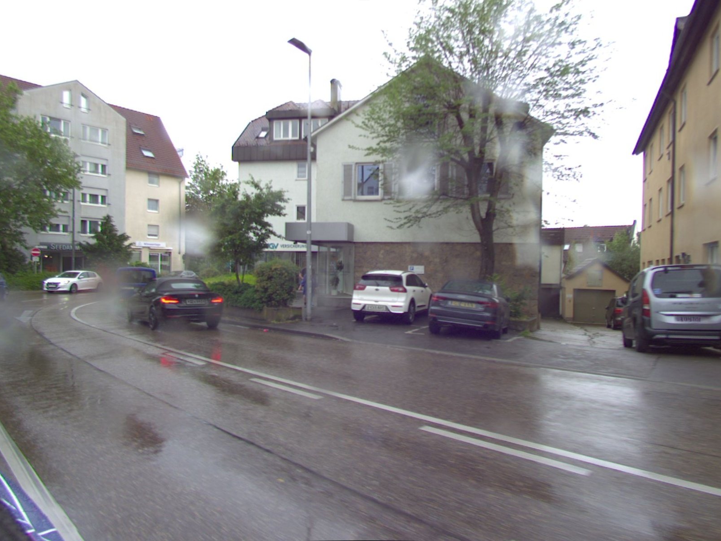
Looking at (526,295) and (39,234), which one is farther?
(39,234)

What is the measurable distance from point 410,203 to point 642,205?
17.8m

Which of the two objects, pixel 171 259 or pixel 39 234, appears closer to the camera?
pixel 39 234

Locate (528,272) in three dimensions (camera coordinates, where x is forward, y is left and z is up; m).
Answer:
(16.61, -6.26, -0.06)

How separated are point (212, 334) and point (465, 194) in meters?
8.55

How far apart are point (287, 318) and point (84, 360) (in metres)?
35.3

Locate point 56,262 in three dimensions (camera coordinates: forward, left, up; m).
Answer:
(41.00, 27.43, 0.74)

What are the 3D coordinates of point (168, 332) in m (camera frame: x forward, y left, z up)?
(11.25, 4.76, -1.48)

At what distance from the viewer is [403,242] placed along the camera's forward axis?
17403mm

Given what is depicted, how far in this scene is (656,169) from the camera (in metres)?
21.7

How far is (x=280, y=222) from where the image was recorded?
3015 cm

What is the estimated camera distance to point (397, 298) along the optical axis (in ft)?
42.1

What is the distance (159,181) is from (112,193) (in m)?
6.45

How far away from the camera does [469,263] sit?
16953mm

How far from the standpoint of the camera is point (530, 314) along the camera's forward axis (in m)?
15.8

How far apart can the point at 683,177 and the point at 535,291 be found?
6919 mm

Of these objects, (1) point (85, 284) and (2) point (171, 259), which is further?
(2) point (171, 259)

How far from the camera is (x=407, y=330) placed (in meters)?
11.3

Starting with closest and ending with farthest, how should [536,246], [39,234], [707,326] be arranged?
[707,326]
[536,246]
[39,234]

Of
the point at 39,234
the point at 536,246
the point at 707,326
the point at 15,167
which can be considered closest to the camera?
the point at 707,326

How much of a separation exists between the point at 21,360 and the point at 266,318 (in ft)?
21.8

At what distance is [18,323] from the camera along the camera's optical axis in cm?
1274

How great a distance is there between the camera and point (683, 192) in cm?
1650
